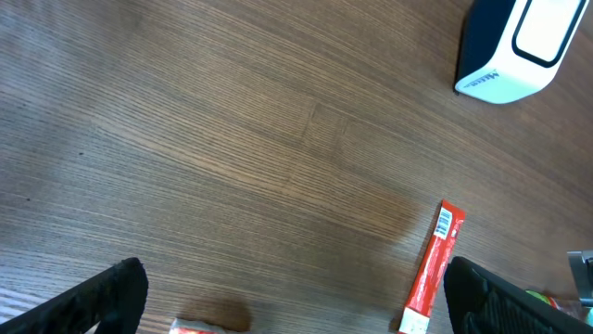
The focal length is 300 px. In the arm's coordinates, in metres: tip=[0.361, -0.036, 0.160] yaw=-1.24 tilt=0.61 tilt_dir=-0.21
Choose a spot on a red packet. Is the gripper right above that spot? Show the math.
Red packet: at (451, 214)
Going straight down, the gripper lands at: (228, 217)
Offset right in the image ≈ 0.252 m
Offset up in the image ≈ -0.005 m
Image right, in the arm's axes = (cos(yaw), sin(yaw)) = (cos(-1.24), sin(-1.24)) = (0.325, -0.946)
Image up, in the arm's axes = (-sin(yaw), cos(yaw)) = (0.946, 0.325)
Move = offset right × image right + offset up × image up = 0.252 × (0.325, -0.946) + (-0.005) × (0.946, 0.325) = (0.077, -0.240) m
Goal = tip + move = (0.361, -0.036) + (0.077, -0.240) = (0.438, -0.276) m
Length of the move = √(0.077² + (-0.240)²) = 0.252 m
Lined up (within 0.02 m)? 0.252 ≥ 0.02, so no
